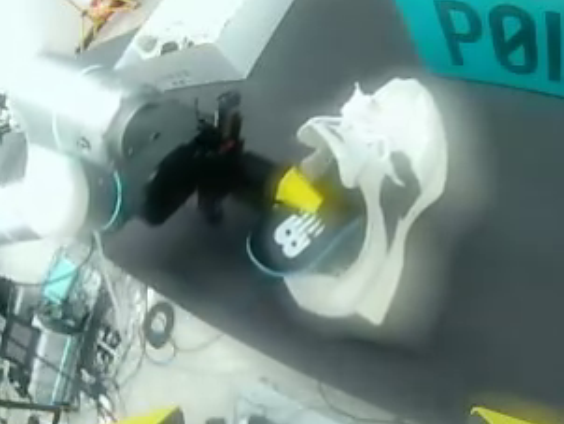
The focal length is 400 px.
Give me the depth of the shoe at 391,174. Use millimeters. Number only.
361
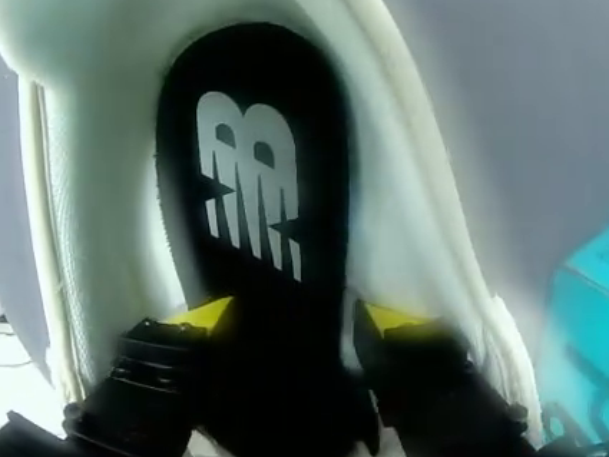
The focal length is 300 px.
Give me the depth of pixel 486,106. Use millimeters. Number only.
116
